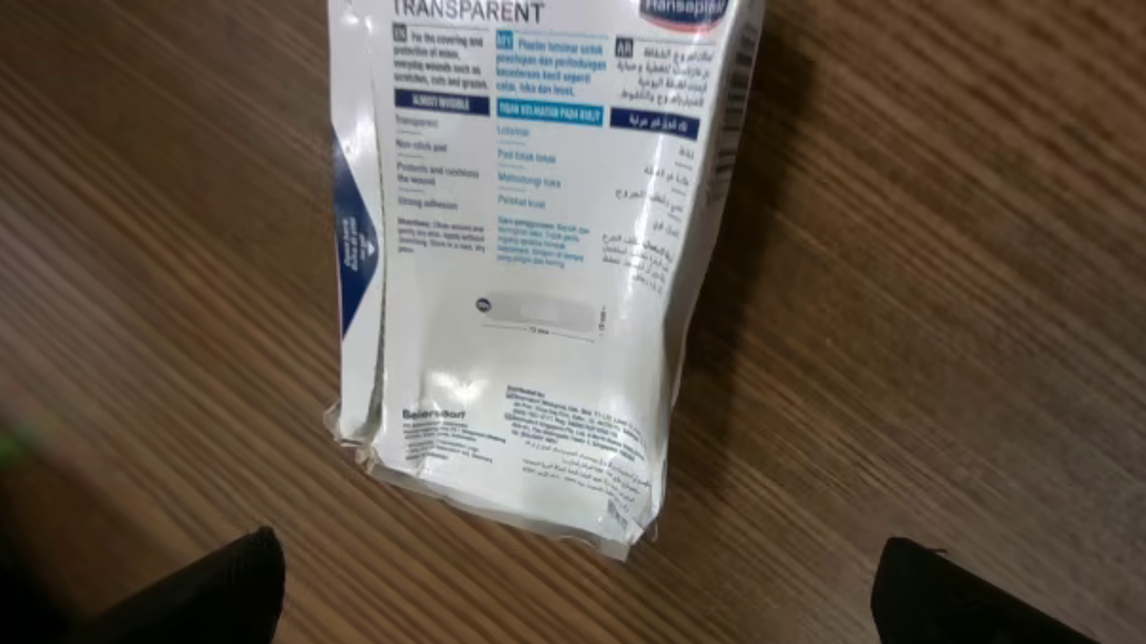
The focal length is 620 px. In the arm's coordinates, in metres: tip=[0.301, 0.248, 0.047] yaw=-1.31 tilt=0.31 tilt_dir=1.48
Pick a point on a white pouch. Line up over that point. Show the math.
White pouch: pixel (527, 247)
Going straight down, the gripper lands at: (628, 456)
Error right in the image ~ -0.021 m
Error up in the image ~ 0.043 m
Image right, in the arm's axes = (cos(yaw), sin(yaw)) = (cos(-1.31), sin(-1.31)) = (0.258, -0.966)
Image up, in the arm's axes = (-sin(yaw), cos(yaw)) = (0.966, 0.258)
Move = error right * image right + error up * image up = -0.021 * (0.258, -0.966) + 0.043 * (0.966, 0.258) = (0.036, 0.031) m
Target = tip + move = (0.301, 0.248) + (0.036, 0.031) = (0.337, 0.279) m
Length of the move = sqrt(0.036**2 + 0.031**2) = 0.048 m
Lined up to begin with (within 0.02 m)? 0.048 >= 0.02, so no
